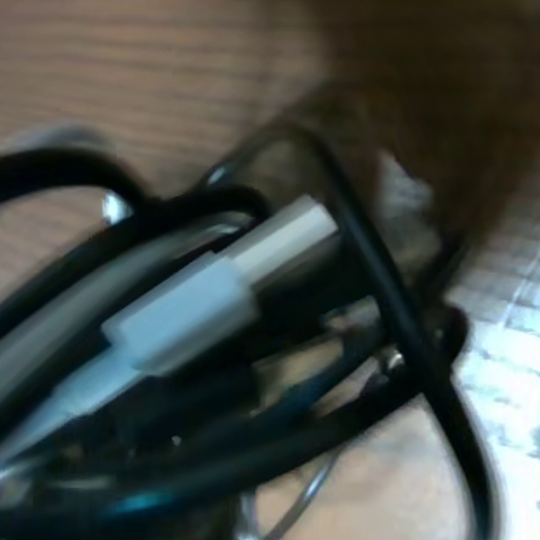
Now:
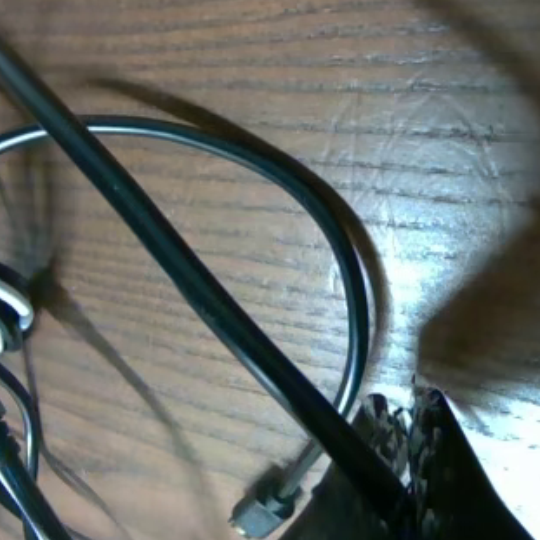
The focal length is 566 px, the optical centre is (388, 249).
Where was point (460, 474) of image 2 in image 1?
on the gripper
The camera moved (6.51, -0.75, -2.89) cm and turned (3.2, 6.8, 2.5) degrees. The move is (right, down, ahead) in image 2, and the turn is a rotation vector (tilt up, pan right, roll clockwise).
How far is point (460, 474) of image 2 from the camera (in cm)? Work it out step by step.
In image 1: it moves with the camera, so can't triangulate
Depth ≈ 6.9 cm
